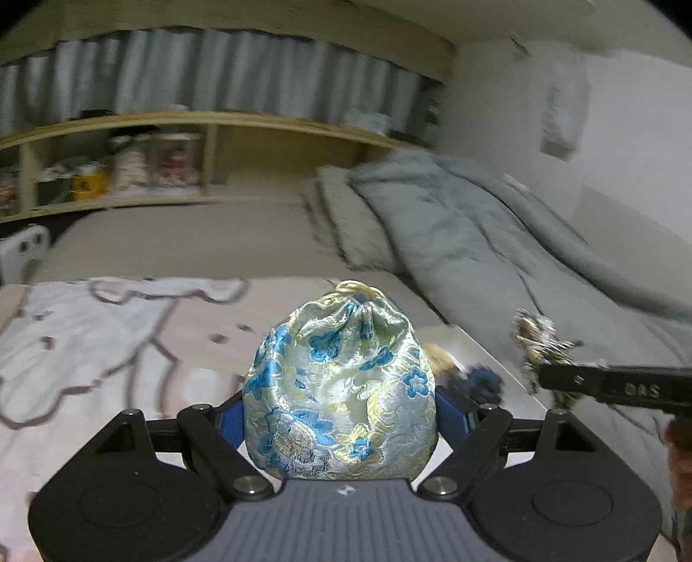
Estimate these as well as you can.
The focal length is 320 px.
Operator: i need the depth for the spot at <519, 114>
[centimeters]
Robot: 91.6 cm.
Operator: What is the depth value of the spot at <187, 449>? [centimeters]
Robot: 8.4 cm.
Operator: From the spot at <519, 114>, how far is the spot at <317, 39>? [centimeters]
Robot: 84.3 cm.
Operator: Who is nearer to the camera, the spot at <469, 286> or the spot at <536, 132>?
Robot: The spot at <469, 286>.
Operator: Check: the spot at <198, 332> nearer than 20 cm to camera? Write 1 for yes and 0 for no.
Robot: 0
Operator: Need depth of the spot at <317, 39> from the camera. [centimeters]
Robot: 93.1 cm.
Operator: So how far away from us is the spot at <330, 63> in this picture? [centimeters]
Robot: 103.3 cm.
